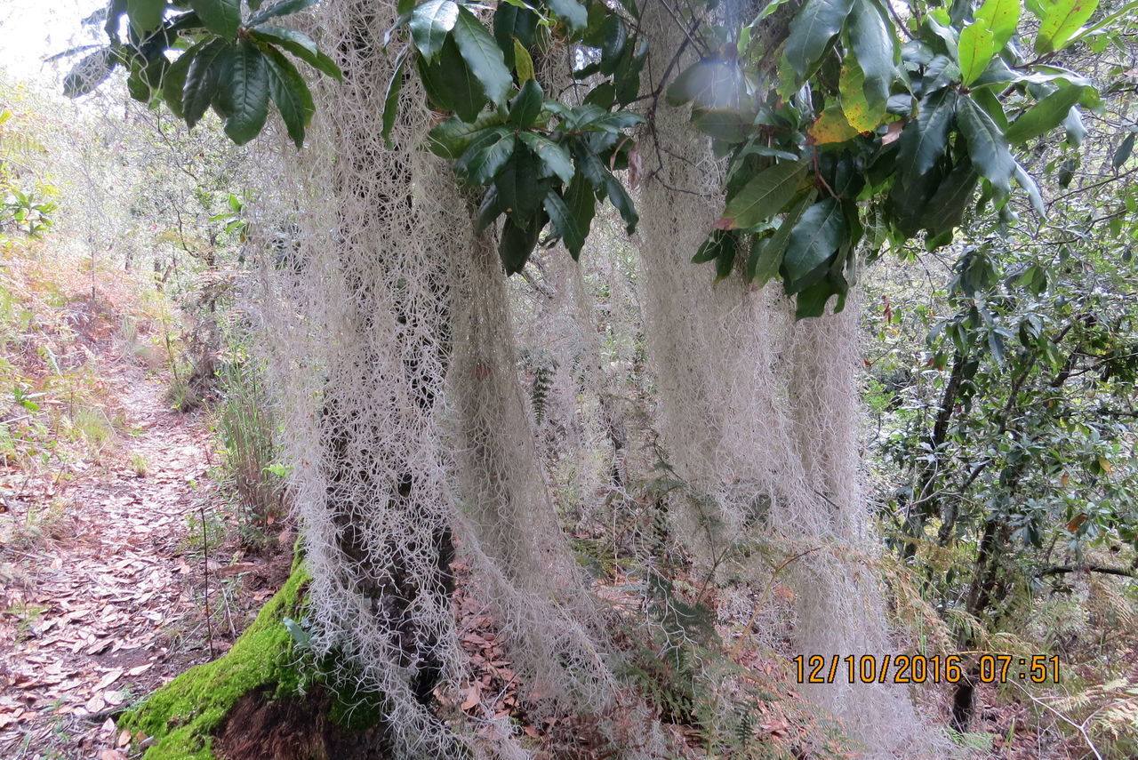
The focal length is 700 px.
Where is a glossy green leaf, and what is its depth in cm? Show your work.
Location: (987, 146)
Endpoints: (963, 97), (1006, 196)
Apparent size = √((1006 − 963)² + (196 − 97)²) = 108 px
True size ≈ 11.2 cm
Depth = focal length × true size / apparent size = 700 × 11.2 / 108 = 72.6 cm
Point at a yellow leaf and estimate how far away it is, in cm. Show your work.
Location: (858, 99)
Endpoints: (845, 60), (869, 130)
Apparent size = √((869 − 845)² + (130 − 60)²) = 74 px
True size ≈ 7.8 cm
Depth = focal length × true size / apparent size = 700 × 7.8 / 74 = 73.8 cm
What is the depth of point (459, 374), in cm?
101.8
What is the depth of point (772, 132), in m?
0.886
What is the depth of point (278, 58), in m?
0.745
